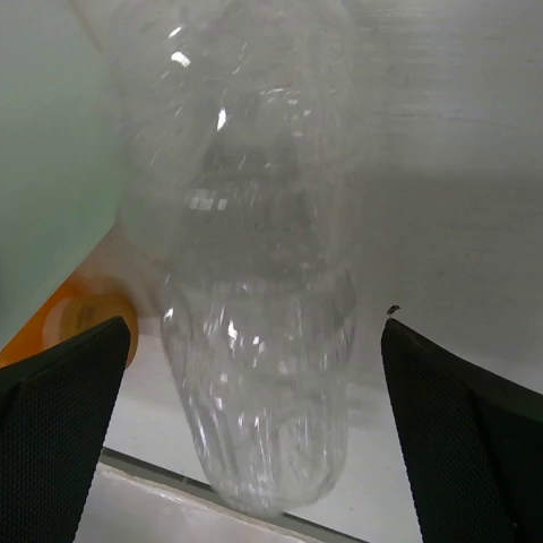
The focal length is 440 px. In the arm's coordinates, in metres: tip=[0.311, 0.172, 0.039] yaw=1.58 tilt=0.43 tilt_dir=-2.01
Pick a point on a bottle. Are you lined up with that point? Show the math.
Bottle: at (235, 112)
Going straight down, the gripper lands at: (285, 276)
Offset right in the picture ≈ -0.016 m
Offset up in the picture ≈ 0.060 m
Picture right, in the arm's axes = (cos(yaw), sin(yaw)) = (cos(1.58), sin(1.58)) = (-0.009, 1.000)
Picture up, in the arm's axes = (-sin(yaw), cos(yaw)) = (-1.000, -0.009)
Move = offset right * picture right + offset up * picture up = -0.016 * (-0.009, 1.000) + 0.060 * (-1.000, -0.009) = (-0.060, -0.017) m
New position = tip + move = (0.311, 0.172) + (-0.060, -0.017) = (0.251, 0.155) m
Length of the move = sqrt((-0.060)^2 + (-0.017)^2) = 0.062 m
Lined up (within 0.02 m)? 0.062 >= 0.02, so no
